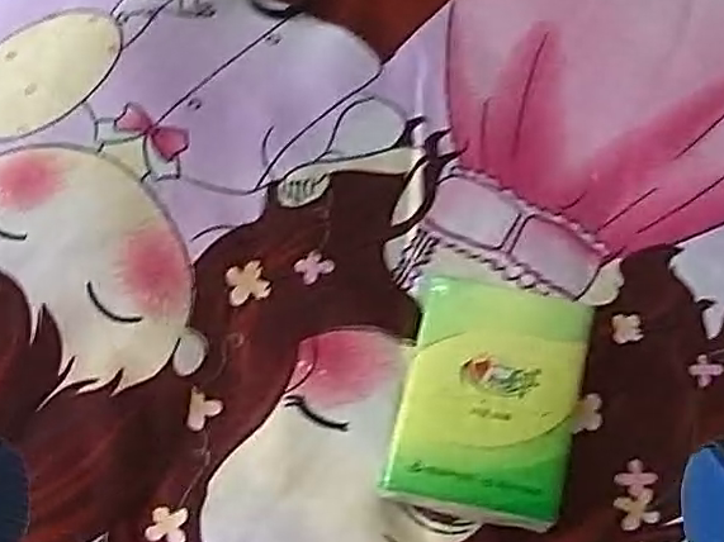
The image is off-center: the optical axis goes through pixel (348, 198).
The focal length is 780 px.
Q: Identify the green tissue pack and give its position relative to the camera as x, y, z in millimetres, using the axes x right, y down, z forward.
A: (36, 48, 201)
